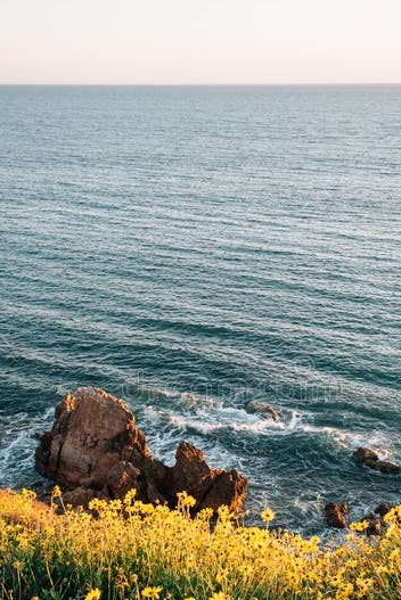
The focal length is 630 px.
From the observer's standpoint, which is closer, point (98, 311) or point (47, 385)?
point (47, 385)

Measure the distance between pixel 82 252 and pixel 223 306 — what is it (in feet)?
60.5

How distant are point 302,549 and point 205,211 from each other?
6697 cm

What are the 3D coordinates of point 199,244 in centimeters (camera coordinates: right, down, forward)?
(1, -518, 6123)

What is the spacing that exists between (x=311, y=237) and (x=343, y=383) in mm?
28397

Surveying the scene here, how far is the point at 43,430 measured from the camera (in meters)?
34.3

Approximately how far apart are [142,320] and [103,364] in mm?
6599

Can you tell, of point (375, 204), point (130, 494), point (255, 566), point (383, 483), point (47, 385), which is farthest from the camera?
point (375, 204)

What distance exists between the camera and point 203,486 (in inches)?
1084

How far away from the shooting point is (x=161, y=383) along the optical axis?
3807 cm

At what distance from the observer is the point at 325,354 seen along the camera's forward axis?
131 ft

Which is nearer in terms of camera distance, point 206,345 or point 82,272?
point 206,345

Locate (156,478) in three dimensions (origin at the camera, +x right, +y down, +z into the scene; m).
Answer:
(-2.04, 8.25, 28.70)

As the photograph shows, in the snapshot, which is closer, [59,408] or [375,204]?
[59,408]

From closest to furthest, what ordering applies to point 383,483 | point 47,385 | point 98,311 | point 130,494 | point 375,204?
1. point 130,494
2. point 383,483
3. point 47,385
4. point 98,311
5. point 375,204

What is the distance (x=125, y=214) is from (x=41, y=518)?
198ft

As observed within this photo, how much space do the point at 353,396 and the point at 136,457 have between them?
13685 mm

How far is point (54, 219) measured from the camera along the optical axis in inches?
2837

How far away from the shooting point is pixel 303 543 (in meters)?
8.85

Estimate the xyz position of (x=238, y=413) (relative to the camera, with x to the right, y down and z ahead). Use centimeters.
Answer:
(213, 638, 3495)

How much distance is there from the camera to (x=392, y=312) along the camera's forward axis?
44885mm

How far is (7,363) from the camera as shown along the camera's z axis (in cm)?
4085

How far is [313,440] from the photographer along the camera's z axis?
3229 centimetres
